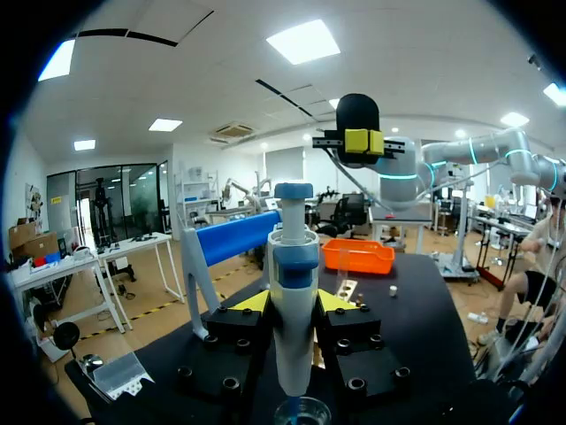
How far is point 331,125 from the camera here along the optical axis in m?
3.769

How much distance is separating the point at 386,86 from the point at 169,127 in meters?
3.944

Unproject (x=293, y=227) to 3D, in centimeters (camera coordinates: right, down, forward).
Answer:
(0.0, 0.4, 10.4)

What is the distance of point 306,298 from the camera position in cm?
10.7

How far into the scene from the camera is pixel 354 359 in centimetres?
7.1

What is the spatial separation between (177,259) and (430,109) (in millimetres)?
5499

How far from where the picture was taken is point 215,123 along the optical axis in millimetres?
3331

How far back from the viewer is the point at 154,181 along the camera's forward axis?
454.8cm

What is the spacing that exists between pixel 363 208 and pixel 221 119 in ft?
10.826

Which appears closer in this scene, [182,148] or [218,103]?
[218,103]

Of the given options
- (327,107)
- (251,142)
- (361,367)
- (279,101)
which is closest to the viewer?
(361,367)

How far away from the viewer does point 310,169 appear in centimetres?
579.9

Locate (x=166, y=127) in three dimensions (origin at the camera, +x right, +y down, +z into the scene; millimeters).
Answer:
(-2486, -1869, 2753)

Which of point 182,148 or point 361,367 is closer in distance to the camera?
point 361,367

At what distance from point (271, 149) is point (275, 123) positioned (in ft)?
7.155

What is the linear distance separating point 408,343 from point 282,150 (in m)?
6.367

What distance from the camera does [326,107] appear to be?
3.016 m

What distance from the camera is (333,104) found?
2796 millimetres

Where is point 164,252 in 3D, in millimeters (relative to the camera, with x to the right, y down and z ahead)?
(-2673, 655, 3250)

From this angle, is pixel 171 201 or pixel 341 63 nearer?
pixel 341 63

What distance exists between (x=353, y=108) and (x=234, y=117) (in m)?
3.709

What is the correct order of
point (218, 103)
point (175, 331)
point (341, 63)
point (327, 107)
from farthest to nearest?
point (327, 107), point (218, 103), point (341, 63), point (175, 331)

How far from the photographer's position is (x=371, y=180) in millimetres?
4978
